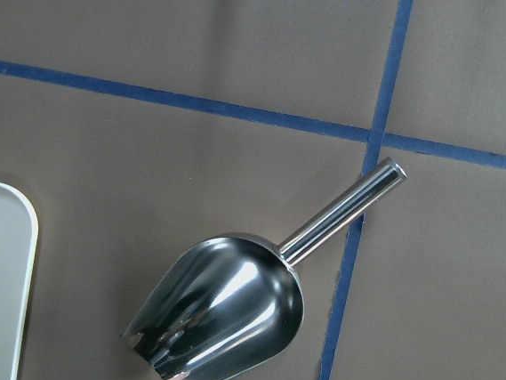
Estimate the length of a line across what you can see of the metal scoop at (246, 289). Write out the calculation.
Real span ≈ 23.1 cm
Edges: (157, 371), (389, 159)
Span in pixels = √((389 − 157)² + (371 − 159)²) = 314 px
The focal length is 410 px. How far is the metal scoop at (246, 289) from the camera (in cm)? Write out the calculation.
Depth = focal length × real span ÷ span in pixels = 410 × 23.1 ÷ 314 = 30.2 cm
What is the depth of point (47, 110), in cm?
31.6
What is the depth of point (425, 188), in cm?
31.1
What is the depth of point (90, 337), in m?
0.332
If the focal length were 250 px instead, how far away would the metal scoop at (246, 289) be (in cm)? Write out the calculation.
Depth = focal length × real span ÷ span in pixels = 250 × 23.1 ÷ 314 = 18.4 cm
